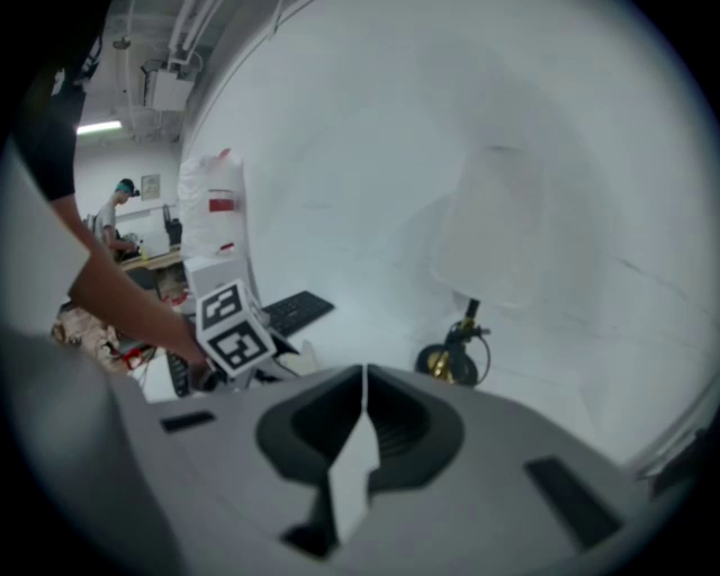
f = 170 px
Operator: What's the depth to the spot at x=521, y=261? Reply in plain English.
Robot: Roughly 145 millimeters.
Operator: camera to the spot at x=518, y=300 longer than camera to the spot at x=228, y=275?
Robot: no
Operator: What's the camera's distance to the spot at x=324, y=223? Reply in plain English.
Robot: 458 millimeters or so.
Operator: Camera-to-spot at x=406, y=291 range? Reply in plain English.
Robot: Roughly 396 millimeters from the viewpoint.
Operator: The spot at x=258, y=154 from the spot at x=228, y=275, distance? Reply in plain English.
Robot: Roughly 550 millimeters.
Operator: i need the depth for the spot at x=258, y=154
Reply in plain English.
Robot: Looks like 529 millimeters.
